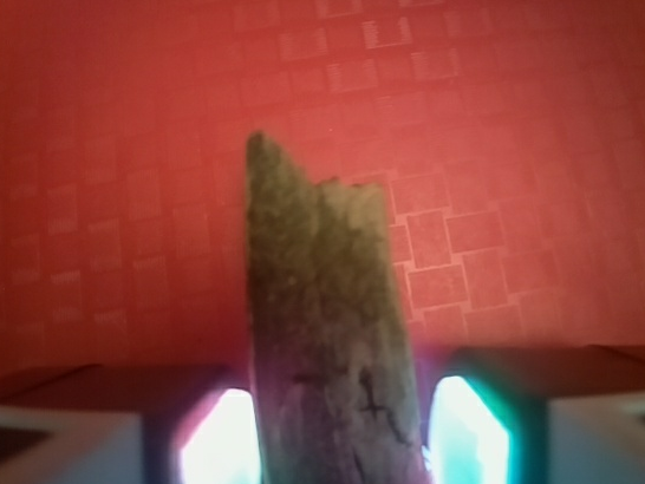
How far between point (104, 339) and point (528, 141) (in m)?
0.095

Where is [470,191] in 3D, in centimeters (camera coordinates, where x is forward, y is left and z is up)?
(7.7, -3.0, 1.0)

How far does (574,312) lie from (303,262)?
0.175ft

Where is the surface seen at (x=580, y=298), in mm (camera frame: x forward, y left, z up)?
(73, -50, -11)

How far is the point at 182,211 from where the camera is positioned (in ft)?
0.260

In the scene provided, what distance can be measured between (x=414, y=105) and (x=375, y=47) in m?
0.016

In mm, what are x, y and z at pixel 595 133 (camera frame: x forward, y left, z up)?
(78, -57, 23)

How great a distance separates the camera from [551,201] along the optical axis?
0.251 feet

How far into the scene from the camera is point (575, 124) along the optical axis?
0.078 meters

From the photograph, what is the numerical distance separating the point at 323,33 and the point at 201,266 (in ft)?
0.184

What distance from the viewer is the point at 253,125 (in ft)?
0.266

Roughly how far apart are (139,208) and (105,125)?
0.069 ft

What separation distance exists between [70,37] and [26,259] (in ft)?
0.172

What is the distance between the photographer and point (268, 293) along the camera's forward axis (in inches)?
2.78

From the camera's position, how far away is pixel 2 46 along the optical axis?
0.287ft

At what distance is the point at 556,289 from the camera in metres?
0.074

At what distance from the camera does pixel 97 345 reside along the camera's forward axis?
76 millimetres

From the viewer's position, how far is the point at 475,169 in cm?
7.8
